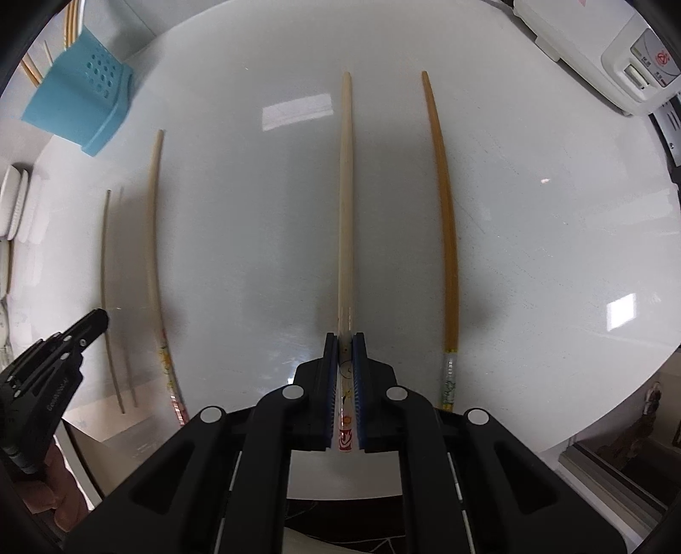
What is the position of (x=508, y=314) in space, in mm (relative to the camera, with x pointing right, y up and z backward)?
(95, -22, -132)

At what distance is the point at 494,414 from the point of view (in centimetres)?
12.9

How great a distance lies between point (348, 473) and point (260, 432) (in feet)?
0.378

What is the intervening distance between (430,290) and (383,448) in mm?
90

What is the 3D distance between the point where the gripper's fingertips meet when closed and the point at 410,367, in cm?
3.7

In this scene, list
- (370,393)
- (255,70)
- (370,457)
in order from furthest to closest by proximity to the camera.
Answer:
(255,70), (370,457), (370,393)

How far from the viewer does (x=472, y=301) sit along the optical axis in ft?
0.441

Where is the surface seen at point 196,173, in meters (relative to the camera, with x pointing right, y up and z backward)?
(-0.106, 0.074, -0.153)

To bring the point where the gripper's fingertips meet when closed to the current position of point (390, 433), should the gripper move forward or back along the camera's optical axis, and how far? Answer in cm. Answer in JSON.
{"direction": "back", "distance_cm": 6.3}

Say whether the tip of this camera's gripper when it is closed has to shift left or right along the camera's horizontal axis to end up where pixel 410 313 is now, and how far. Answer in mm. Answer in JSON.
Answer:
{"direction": "right", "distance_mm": 33}

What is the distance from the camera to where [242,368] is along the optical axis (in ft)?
0.468

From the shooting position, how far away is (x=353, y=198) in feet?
0.468

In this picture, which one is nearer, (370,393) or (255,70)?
(370,393)

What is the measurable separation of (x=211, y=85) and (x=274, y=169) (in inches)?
4.85

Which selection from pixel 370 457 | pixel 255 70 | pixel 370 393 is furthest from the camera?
pixel 255 70

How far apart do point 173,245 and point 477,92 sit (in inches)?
9.65

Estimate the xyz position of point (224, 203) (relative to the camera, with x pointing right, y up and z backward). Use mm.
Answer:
(-77, 47, -149)

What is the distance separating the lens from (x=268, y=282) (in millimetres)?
144

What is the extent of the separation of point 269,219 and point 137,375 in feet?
0.548

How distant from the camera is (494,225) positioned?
0.444 ft

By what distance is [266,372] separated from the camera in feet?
0.464

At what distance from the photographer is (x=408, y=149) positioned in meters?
0.142

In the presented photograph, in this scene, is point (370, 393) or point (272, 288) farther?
point (272, 288)

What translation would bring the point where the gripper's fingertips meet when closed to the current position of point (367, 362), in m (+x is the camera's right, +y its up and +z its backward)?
(0.007, 0.003, 0.031)

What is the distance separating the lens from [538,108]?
0.135 meters

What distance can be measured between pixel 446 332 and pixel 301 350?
3.18 inches
